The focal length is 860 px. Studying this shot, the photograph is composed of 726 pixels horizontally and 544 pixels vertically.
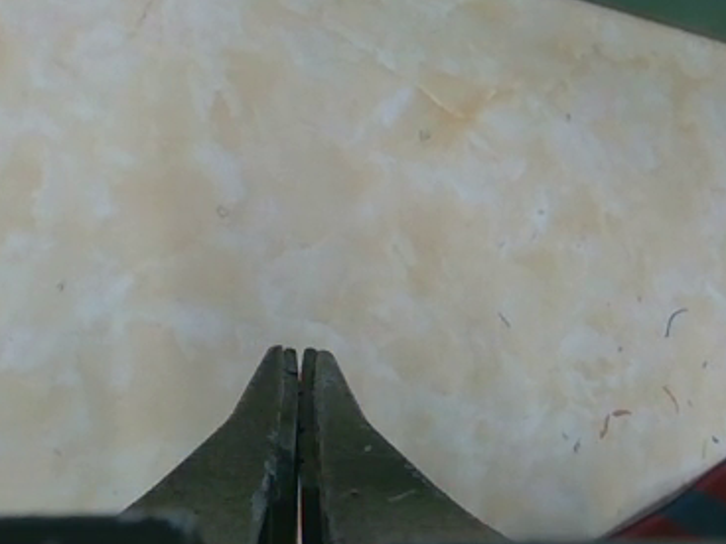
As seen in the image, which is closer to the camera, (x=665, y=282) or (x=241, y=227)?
(x=241, y=227)

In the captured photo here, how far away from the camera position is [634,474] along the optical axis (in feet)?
1.245

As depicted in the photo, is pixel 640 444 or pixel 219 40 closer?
pixel 219 40

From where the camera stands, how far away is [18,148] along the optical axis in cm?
26.6

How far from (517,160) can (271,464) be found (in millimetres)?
308

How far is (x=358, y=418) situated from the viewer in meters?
0.111

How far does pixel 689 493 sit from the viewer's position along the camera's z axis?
0.391m

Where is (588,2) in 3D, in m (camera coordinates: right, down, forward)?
(0.112, -0.135, 0.433)

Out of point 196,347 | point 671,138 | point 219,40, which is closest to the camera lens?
point 196,347

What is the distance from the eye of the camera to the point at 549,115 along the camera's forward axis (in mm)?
400

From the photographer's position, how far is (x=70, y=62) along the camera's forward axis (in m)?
0.281

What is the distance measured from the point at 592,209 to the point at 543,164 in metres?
0.033

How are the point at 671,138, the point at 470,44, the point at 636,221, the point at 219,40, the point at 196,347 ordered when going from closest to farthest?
the point at 196,347, the point at 219,40, the point at 470,44, the point at 636,221, the point at 671,138

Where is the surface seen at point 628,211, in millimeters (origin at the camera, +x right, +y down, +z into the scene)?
(125, -29, 415)

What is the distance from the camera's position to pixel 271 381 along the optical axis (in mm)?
128

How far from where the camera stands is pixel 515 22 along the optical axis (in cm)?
40.2

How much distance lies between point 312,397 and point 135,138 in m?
0.193

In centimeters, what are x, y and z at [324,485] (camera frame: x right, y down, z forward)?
(-0.4, 2.2, 8.9)

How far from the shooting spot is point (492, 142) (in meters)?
0.377

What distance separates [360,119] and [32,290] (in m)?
0.147

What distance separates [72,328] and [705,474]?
29.5cm

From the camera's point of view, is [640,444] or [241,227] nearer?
[241,227]

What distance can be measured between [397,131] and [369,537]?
0.941 ft
